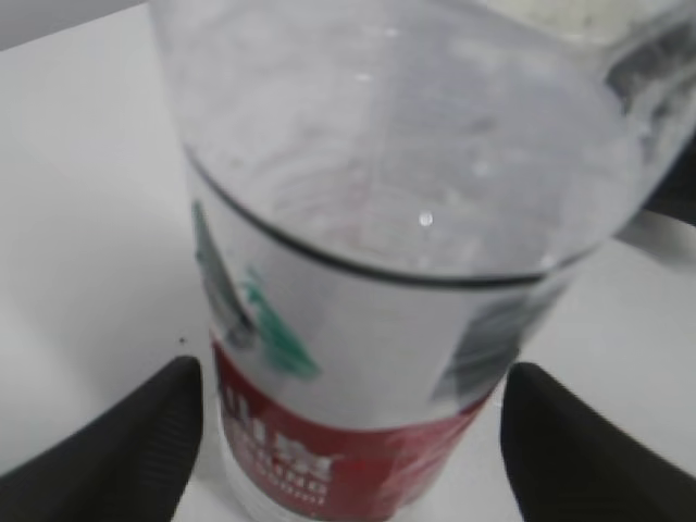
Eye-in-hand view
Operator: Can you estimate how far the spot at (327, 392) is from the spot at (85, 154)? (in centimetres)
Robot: My estimate is 21.8 centimetres.
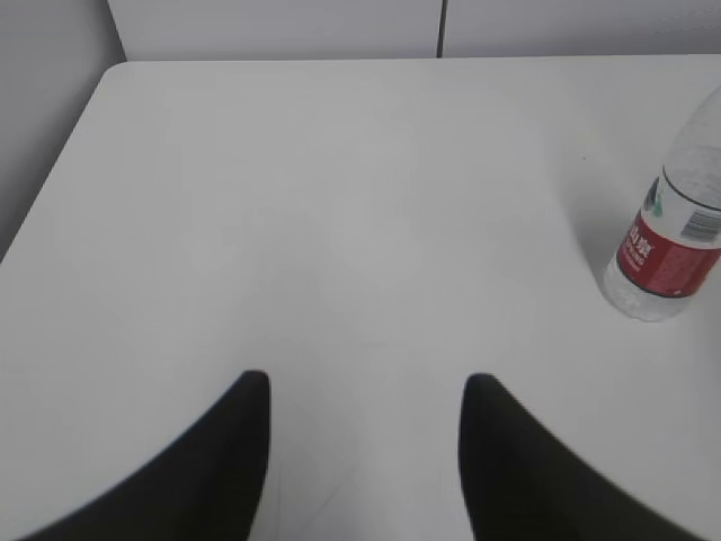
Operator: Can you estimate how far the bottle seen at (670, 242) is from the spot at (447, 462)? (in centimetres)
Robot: My estimate is 20.3 centimetres.
